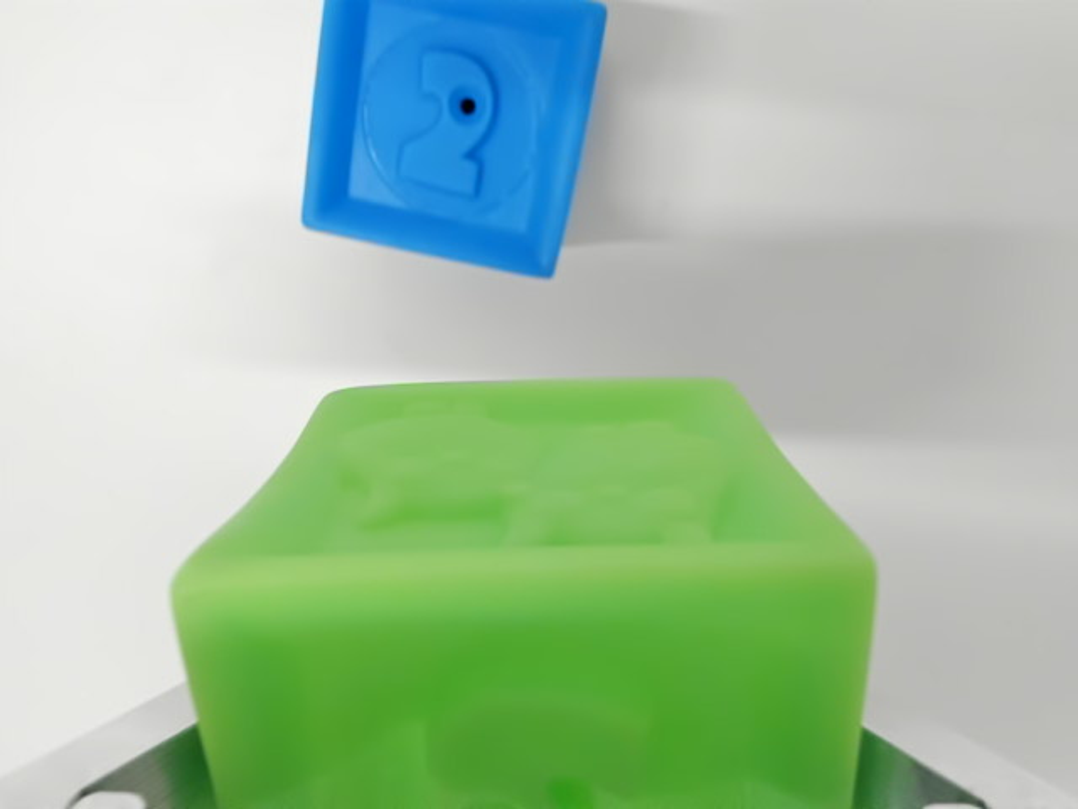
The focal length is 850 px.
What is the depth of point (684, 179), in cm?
22.1
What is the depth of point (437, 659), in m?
0.076
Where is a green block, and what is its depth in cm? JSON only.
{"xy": [511, 594], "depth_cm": 7.4}
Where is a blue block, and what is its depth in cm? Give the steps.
Location: (455, 101)
Opposite edges: (316, 103), (581, 140)
Span in pixels = sqrt((581 - 316)^2 + (140 - 103)^2) = 268 px
Physical span ≈ 5.3 cm
Distance from the camera = focal length * physical span / span in pixels = 850 * 5.3 / 268 = 16.8 cm
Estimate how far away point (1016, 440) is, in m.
0.239
